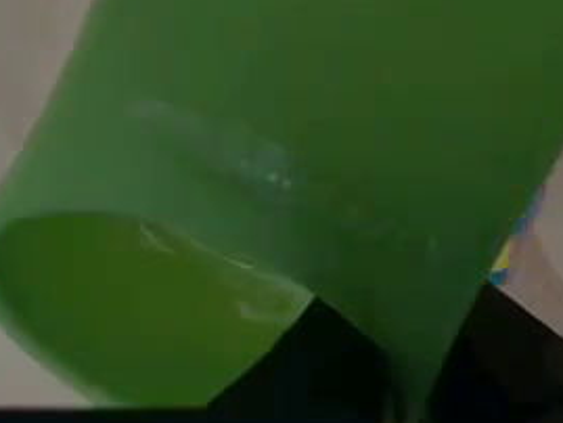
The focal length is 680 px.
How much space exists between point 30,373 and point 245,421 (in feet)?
0.803

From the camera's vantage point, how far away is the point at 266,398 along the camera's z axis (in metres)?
0.062

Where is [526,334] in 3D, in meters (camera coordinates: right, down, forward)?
(0.027, 0.014, 0.074)

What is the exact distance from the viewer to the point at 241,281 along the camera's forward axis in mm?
138

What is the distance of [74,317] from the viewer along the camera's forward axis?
12.9 centimetres

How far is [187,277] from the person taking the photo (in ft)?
0.451

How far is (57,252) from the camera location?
12.6 cm

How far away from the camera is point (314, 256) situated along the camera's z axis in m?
0.088

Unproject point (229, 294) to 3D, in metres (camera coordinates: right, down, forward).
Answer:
(-0.010, 0.016, 0.139)

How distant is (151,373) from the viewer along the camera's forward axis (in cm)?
13.1

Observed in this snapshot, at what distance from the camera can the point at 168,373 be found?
0.433 feet

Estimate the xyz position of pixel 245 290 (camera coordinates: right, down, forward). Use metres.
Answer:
(-0.007, 0.015, 0.138)

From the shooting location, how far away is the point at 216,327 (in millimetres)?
136
